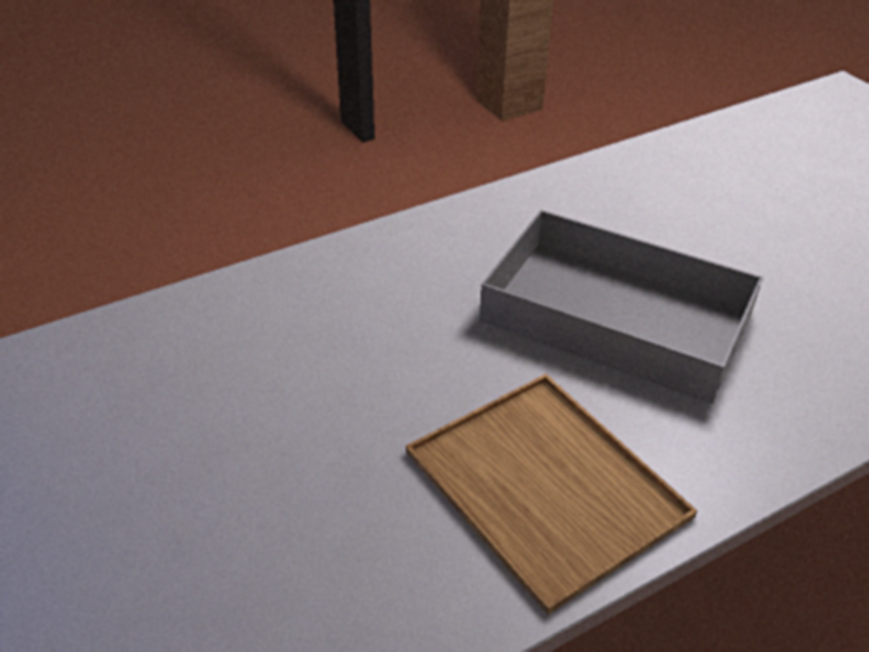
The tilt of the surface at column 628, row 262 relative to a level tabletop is 90°.
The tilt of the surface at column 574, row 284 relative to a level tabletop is 0°.
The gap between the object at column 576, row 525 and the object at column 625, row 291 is 6.1 cm.
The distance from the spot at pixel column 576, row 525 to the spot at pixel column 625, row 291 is 40.9 cm.
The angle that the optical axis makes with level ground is 42°.
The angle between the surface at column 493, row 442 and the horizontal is 0°.
